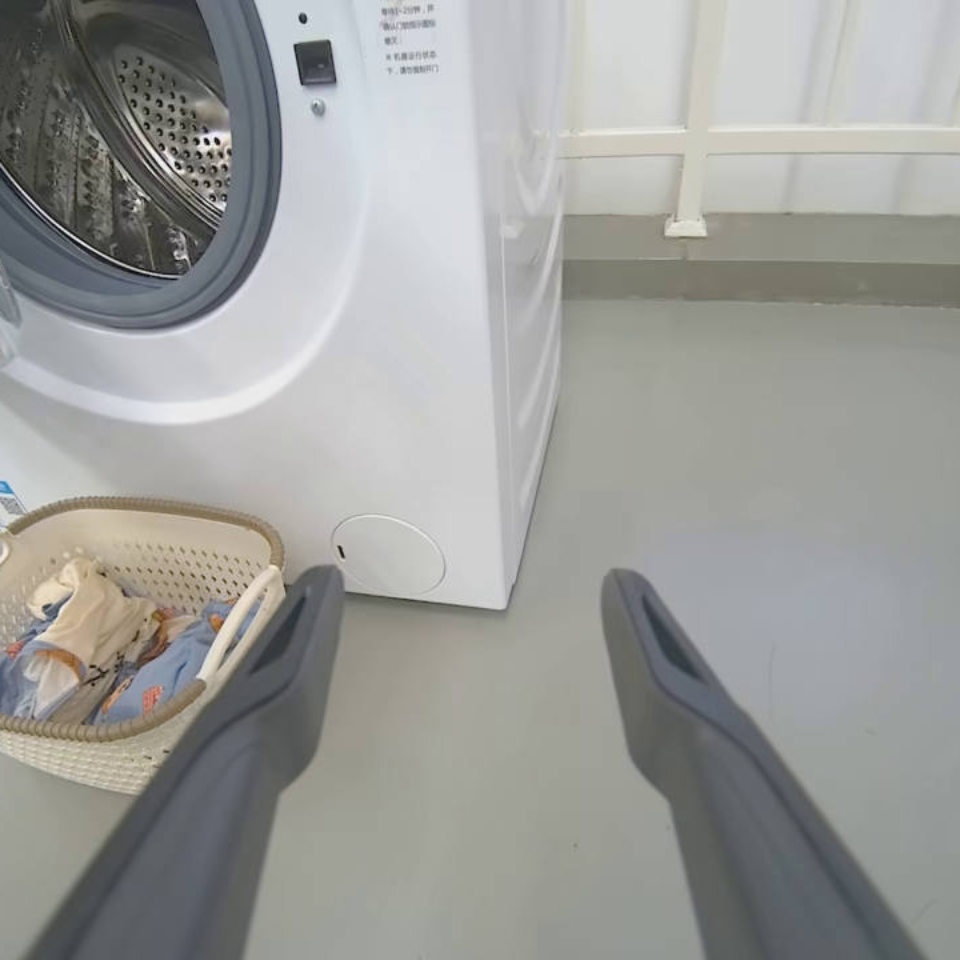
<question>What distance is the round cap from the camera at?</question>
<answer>Roughly 57.2 cm</answer>
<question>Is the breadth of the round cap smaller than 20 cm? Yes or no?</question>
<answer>Yes</answer>
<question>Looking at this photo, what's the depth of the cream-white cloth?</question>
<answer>Roughly 53.1 cm</answer>
